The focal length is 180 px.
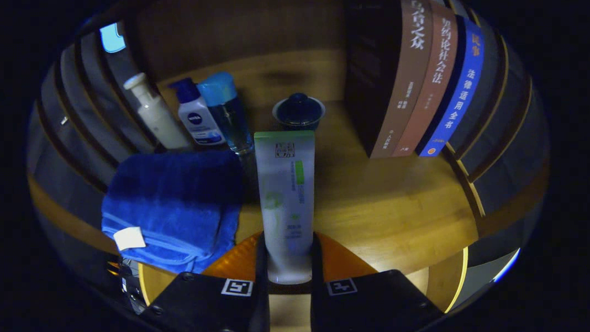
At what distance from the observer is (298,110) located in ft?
0.763

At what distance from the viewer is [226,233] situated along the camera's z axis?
0.565 feet

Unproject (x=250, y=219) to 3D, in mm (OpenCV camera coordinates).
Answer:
(-52, 72, 202)

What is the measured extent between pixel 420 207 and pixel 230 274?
0.223 meters

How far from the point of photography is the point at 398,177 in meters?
0.217

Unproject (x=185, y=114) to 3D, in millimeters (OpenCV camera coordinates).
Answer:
(-158, -85, 216)

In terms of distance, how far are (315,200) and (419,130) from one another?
0.169 m

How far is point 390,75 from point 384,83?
1.6 centimetres

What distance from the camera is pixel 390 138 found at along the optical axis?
0.668ft

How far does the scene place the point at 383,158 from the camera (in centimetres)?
23.9

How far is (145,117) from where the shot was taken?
183mm

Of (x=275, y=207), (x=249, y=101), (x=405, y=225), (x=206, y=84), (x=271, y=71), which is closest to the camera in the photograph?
(x=275, y=207)

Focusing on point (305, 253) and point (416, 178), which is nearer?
point (305, 253)

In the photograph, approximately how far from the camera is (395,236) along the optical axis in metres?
0.169

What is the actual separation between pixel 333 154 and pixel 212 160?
0.160 m

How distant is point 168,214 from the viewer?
14.3 cm

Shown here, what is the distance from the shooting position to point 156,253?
0.423ft

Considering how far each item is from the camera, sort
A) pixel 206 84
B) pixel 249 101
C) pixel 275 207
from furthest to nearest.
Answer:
pixel 249 101 > pixel 206 84 > pixel 275 207

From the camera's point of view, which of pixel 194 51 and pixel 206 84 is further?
pixel 194 51

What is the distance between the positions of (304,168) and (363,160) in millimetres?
165

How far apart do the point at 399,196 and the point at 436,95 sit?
147mm

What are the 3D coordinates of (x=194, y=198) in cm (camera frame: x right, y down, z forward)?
(-9.9, 3.7, 15.7)

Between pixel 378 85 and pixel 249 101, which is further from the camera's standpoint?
pixel 249 101
